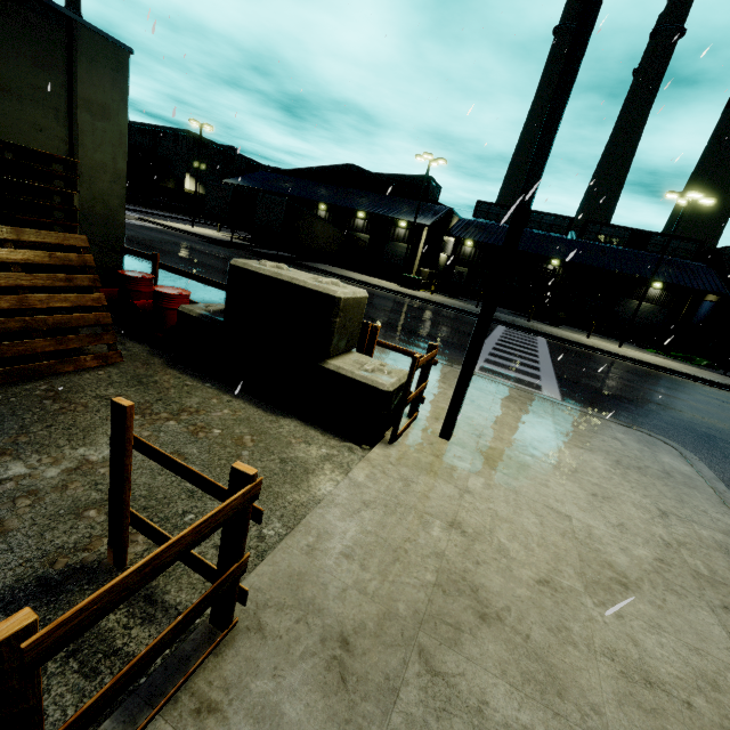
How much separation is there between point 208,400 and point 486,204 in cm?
4594

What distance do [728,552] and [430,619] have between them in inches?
173

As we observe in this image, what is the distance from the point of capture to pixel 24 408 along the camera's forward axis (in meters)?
4.17

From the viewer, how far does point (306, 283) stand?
16.6 ft

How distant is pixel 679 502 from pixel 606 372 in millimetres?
12378

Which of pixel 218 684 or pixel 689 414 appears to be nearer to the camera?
pixel 218 684

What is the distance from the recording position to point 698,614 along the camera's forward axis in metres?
3.41

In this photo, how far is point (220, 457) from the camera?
4.16 meters

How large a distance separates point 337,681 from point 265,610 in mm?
637

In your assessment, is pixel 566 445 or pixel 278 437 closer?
pixel 278 437

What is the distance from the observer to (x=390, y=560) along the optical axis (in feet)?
10.4

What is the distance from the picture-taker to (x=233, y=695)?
2.02 m

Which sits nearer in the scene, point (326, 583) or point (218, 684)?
point (218, 684)

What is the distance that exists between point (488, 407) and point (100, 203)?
891 centimetres

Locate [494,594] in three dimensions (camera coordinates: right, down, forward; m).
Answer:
(1.09, 1.94, 3.08)

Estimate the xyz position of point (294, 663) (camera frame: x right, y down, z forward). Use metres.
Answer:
(-0.43, 1.83, 2.24)

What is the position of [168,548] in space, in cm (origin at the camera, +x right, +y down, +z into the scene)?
(-82, 76, 151)

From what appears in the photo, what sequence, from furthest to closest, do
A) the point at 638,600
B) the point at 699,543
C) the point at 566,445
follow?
1. the point at 566,445
2. the point at 699,543
3. the point at 638,600

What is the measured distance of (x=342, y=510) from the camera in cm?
361

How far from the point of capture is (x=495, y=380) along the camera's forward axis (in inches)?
372

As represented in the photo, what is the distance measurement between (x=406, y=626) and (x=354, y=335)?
153 inches

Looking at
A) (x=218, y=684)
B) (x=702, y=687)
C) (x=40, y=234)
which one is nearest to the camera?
(x=218, y=684)

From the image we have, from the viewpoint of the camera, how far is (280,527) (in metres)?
3.41
